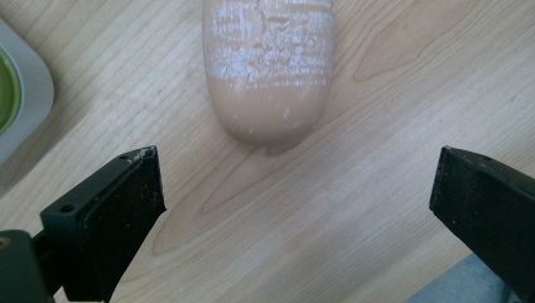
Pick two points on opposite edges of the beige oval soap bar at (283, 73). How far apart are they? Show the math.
Actual span: about 5.4 cm
Edge pixels: (206, 73), (331, 73)
Apparent span = 331 - 206 = 125 px
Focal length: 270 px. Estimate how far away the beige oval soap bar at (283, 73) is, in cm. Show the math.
Depth = focal length * actual span / apparent span = 270 * 5.4 / 125 = 11.7 cm
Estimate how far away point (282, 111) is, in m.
0.117
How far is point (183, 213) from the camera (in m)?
0.155
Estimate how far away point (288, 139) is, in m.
0.127
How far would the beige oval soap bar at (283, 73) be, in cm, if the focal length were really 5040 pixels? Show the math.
Depth = focal length * actual span / apparent span = 5040 * 5.4 / 125 = 217.7 cm
